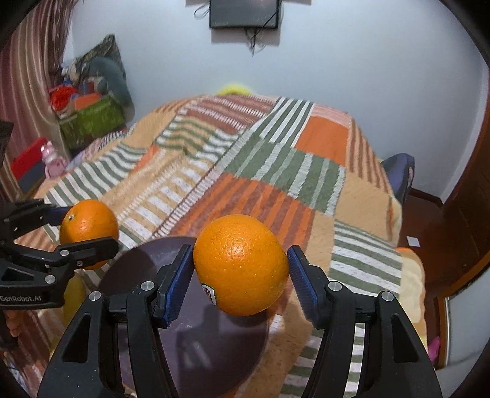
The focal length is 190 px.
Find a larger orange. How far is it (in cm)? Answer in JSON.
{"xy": [240, 261], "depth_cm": 9.3}
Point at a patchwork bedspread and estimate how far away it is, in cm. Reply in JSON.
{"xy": [296, 165], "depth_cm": 32.4}
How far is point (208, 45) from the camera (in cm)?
86.0
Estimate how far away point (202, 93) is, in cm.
111.3
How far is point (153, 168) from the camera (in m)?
0.32
